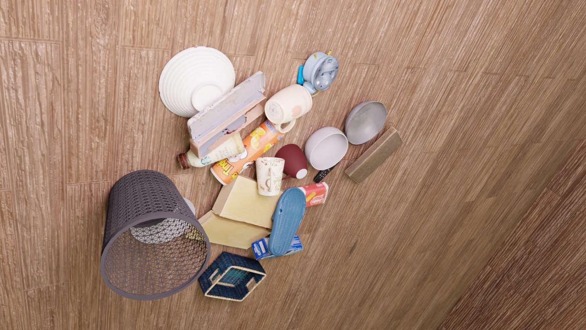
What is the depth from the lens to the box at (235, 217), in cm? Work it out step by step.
Edges: (251, 178), (224, 245)
Real size across the line of sight ≈ 21.7 cm
Size in pixels = √((251 - 224)² + (245 - 178)²) = 72 px
Focal length ≈ 420 px
Distance = focal length × real size / size in pixels = 420 × 21.7 / 72 = 126.6 cm
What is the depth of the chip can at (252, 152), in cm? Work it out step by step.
Edges: (215, 178), (275, 128)
Real size across the line of sight ≈ 20.5 cm
Size in pixels = √((275 - 215)² + (178 - 128)²) = 78 px
Distance = focal length × real size / size in pixels = 420 × 20.5 / 78 = 110.4 cm
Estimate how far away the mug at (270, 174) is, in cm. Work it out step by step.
Edges: (270, 157), (270, 196)
Real size across the line of sight ≈ 10.7 cm
Size in pixels = 196 - 157 = 39 px
Distance = focal length × real size / size in pixels = 420 × 10.7 / 39 = 115.2 cm
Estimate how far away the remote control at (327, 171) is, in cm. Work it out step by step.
Edges: (340, 160), (317, 183)
Real size across the line of sight ≈ 10.3 cm
Size in pixels = √((340 - 317)² + (183 - 160)²) = 33 px
Distance = focal length × real size / size in pixels = 420 × 10.3 / 33 = 131.1 cm
